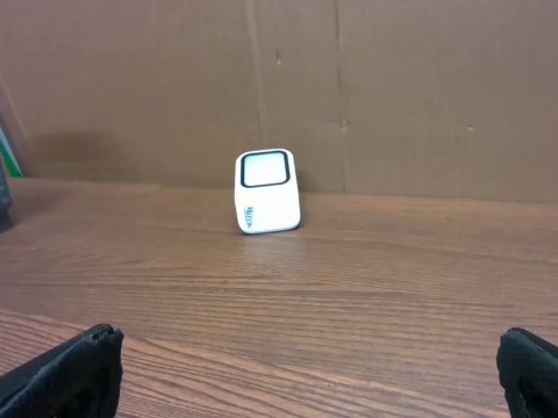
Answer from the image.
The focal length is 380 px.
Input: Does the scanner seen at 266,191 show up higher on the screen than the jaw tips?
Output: Yes.
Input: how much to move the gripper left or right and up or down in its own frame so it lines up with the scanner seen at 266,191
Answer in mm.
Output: Shift 76 millimetres left and 127 millimetres down.
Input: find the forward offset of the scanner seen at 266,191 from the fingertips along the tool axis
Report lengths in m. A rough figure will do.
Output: 0.42 metres in the pointing direction.
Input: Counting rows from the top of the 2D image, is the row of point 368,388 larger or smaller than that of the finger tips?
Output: The row number is larger for point 368,388.
